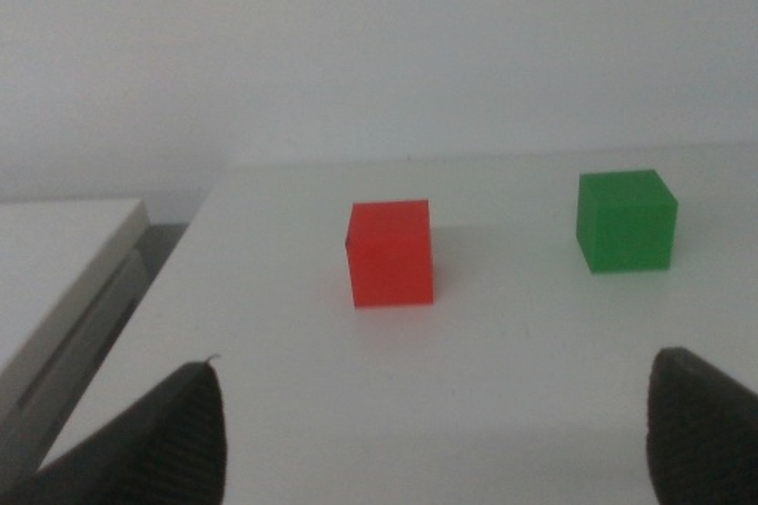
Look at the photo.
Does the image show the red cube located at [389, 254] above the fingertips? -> yes
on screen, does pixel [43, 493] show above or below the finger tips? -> below
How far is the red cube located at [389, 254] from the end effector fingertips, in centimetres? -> 30.7 centimetres
